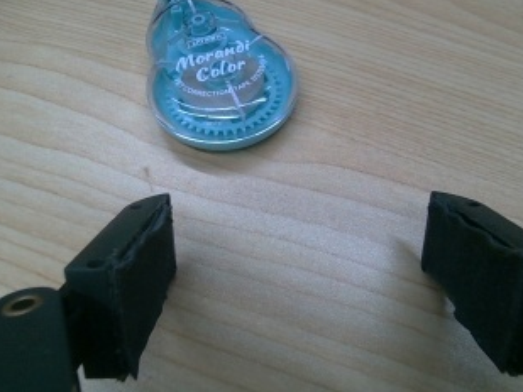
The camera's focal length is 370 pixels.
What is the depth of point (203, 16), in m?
0.140
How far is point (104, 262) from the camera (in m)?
0.062
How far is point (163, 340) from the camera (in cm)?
9.6
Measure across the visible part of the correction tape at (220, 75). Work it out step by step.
Physical size ~ 5.1 cm
Edges: (151, 69), (291, 69)
Apparent size = 291 - 151 = 140 px
